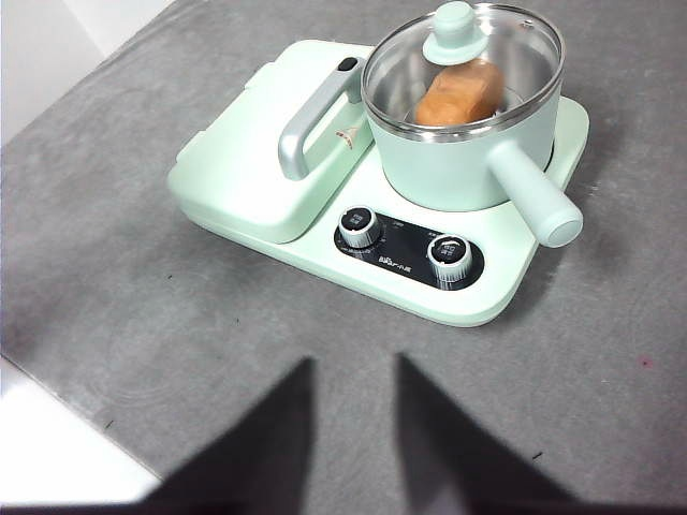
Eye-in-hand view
(1) Check the photo: how much farther is the spot at (253,273) than the spot at (164,437)? Round it.
Solution: 8 cm.
(2) I want to know how far the spot at (612,415) is from the camera. Round it.
Solution: 34 cm.
(3) Tell me how far it is between the spot at (164,437) and the spot at (573,314). Round it.
Solution: 36 cm.
(4) Distance of the lid near (464,73) from the lens? Round it.
Solution: 38 cm.
